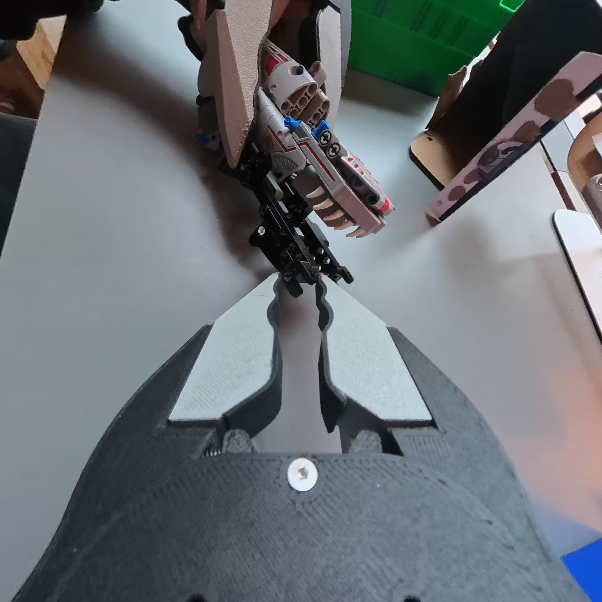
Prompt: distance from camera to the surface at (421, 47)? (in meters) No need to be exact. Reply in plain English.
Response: The surface at (421, 47) sits about 0.29 metres away.

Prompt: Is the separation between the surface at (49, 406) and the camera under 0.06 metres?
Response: No

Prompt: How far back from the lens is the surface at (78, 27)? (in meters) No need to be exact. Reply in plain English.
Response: Close to 0.22 metres.

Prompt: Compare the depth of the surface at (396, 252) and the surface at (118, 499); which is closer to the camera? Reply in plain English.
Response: The surface at (118, 499), I think.

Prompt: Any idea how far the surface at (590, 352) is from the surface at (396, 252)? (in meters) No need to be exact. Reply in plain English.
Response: I get 0.24 metres.

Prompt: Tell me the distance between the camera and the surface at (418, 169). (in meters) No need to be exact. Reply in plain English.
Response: Roughly 0.29 metres.

